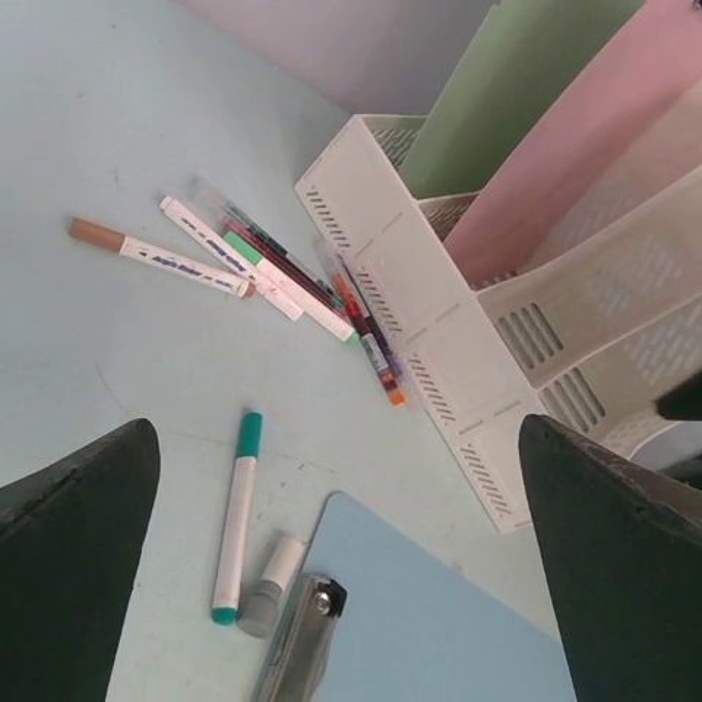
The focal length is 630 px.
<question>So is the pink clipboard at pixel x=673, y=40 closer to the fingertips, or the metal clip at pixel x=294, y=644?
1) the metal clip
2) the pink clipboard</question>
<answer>1</answer>
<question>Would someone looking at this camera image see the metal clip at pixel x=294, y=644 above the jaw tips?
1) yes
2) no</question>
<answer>2</answer>
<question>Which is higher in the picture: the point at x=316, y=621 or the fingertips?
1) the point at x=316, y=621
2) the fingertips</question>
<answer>2</answer>
